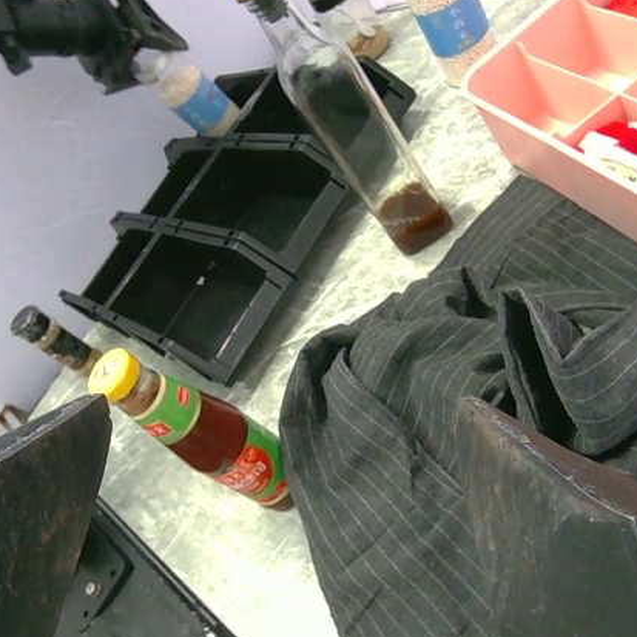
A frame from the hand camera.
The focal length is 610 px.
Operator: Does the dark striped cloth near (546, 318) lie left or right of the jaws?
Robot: Going by the photo, right.
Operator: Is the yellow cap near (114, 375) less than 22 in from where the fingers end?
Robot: yes
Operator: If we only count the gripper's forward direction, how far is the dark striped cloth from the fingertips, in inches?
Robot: Something like 4.4 in.
